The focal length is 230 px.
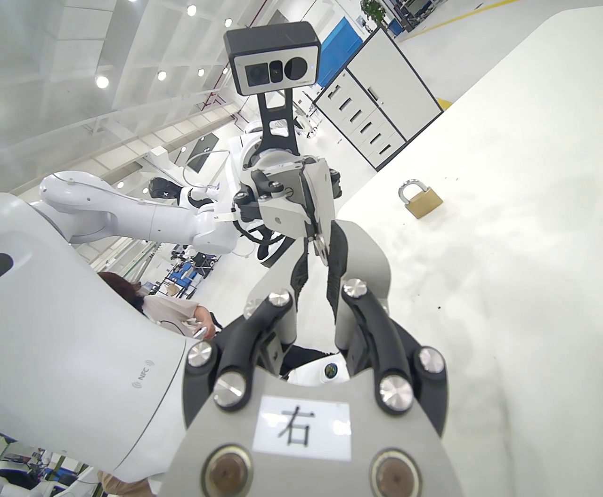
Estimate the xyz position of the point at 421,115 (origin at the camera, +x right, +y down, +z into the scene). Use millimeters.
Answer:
(974, -1012, 1850)

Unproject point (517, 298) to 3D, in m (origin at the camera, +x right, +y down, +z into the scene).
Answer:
(0.182, 0.054, 0.184)

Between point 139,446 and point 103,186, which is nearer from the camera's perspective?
point 139,446

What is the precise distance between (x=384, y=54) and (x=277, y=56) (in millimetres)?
2034

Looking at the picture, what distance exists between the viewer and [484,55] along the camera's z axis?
1961 mm

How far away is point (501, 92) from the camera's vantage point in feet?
1.15

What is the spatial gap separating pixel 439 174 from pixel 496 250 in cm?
18.5

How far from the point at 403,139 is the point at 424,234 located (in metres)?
1.98

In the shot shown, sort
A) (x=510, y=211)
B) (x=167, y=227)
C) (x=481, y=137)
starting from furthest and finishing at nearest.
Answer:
1. (x=167, y=227)
2. (x=481, y=137)
3. (x=510, y=211)

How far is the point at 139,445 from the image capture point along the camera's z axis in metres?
0.26

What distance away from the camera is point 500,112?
327 mm

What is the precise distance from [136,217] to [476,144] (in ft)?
2.04

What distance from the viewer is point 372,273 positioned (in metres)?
0.09

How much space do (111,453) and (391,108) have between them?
228.9 centimetres

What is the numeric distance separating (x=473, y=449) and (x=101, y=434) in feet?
1.33

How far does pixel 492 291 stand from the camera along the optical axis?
8.04 inches

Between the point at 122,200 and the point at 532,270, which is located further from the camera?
the point at 122,200

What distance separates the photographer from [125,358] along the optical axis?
0.29 meters

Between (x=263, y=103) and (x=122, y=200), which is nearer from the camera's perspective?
(x=263, y=103)

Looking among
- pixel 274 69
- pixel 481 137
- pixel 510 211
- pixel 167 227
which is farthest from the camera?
pixel 167 227

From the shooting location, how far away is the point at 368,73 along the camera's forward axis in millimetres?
1708

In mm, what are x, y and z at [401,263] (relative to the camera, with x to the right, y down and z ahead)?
(138, 39, 322)

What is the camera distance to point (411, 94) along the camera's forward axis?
177.2cm
